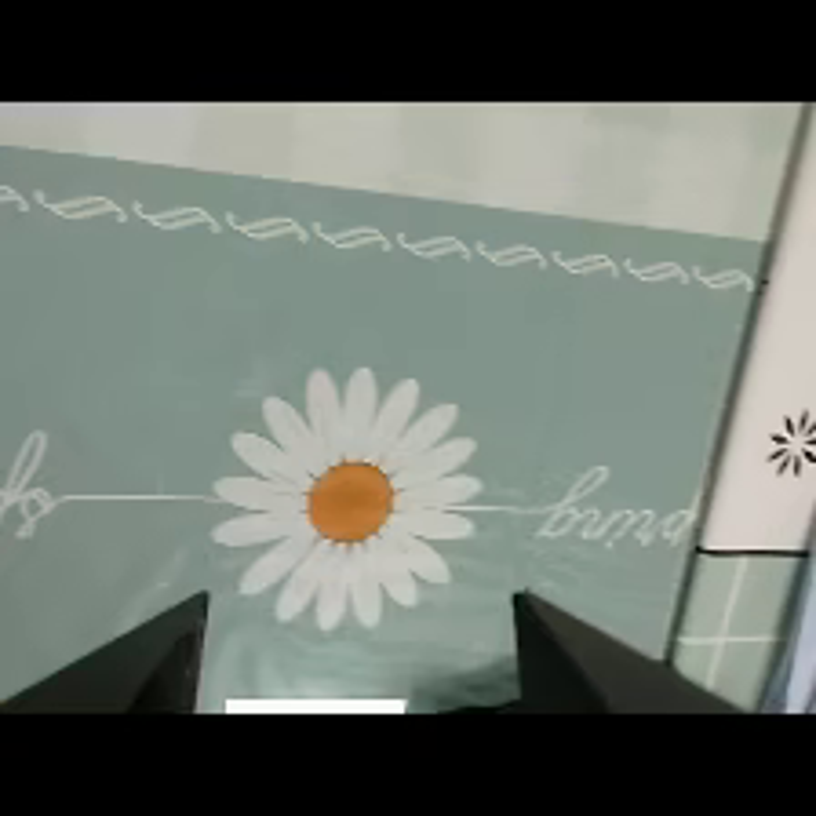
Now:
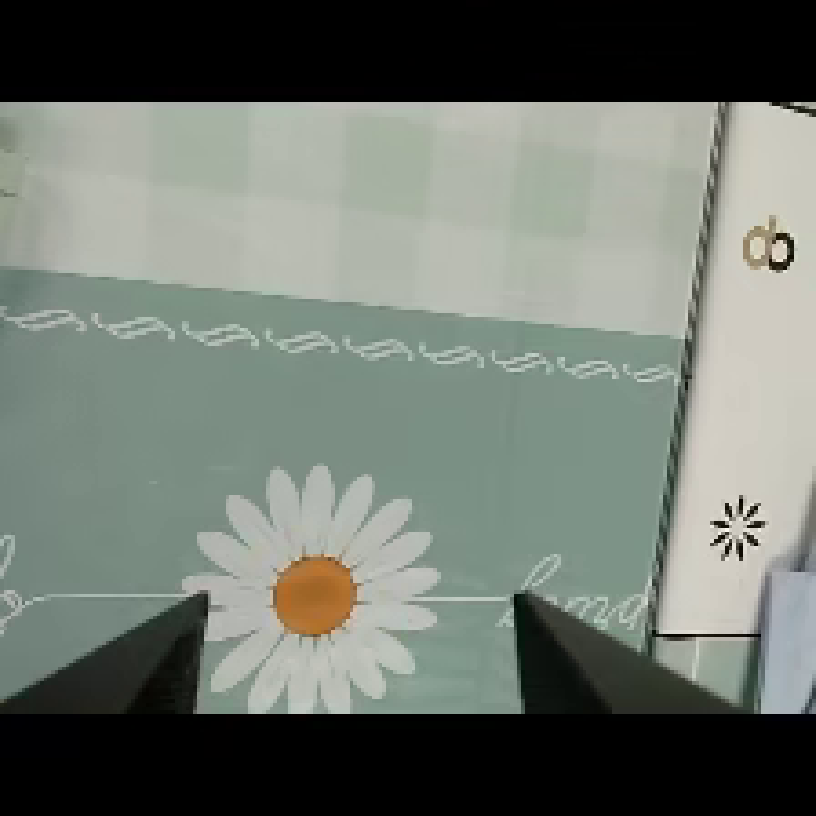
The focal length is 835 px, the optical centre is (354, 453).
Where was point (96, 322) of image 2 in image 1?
[138, 212]
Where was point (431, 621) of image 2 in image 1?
[469, 530]
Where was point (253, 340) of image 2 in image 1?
[301, 234]
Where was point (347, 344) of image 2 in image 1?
[401, 240]
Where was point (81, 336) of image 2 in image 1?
[120, 226]
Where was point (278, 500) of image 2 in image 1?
[320, 404]
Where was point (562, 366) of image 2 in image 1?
[629, 268]
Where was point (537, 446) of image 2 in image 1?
[593, 354]
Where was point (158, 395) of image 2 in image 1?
[197, 290]
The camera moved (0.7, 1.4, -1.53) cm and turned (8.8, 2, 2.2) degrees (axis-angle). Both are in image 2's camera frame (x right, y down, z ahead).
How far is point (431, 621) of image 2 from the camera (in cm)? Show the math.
In image 1: (469, 530)
Lens distortion: small
Without the rotation = (469, 530) rotated by (-8.8, -2, -2.2) degrees = (447, 658)
Disparity in y = 658 - 621 = 37 px
Pixels from centre = 658 - 453 = 205 px
Depth = (focal length * move down - pixels from centre * move ahead) / disparity = (835 * 1.4 - 205 * (-1.53)) / 37 = (1169 - (-313.65)) / 37 = 1482.65 / 37 = 40.1 cm
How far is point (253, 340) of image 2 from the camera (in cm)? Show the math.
In image 1: (301, 234)
Lens distortion: small
Without the rotation = (301, 234) rotated by (-8.8, -2, -2.2) degrees = (268, 369)
Disparity in y = 369 - 340 = 29 px
Pixels from centre = 369 - 453 = -84 px
Depth = (focal length * move down - pixels from centre * move ahead) / disparity = (835 * 1.4 - (-84) * (-1.53)) / 29 = (1169 - 128.52) / 29 = 1040.48 / 29 = 35.9 cm
